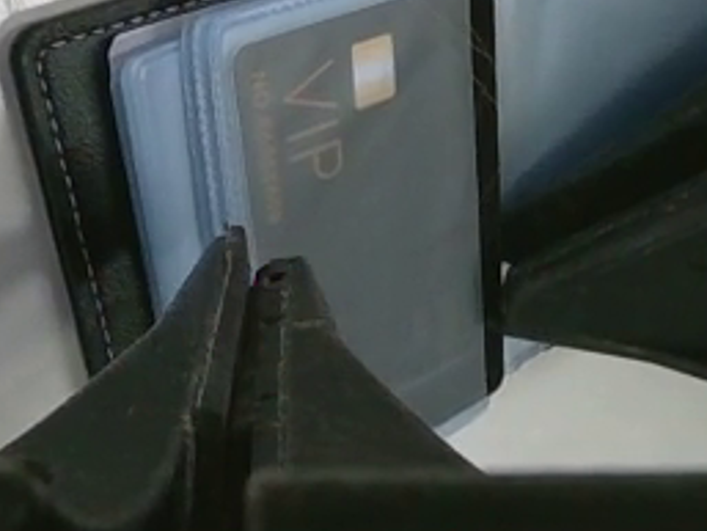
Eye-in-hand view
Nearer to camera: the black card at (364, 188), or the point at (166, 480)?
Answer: The point at (166, 480).
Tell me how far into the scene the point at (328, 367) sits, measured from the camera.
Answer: 0.101 meters.
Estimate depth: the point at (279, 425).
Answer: 0.087 meters.
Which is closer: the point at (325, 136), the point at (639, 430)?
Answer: The point at (325, 136).
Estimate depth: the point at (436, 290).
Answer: 0.193 meters.
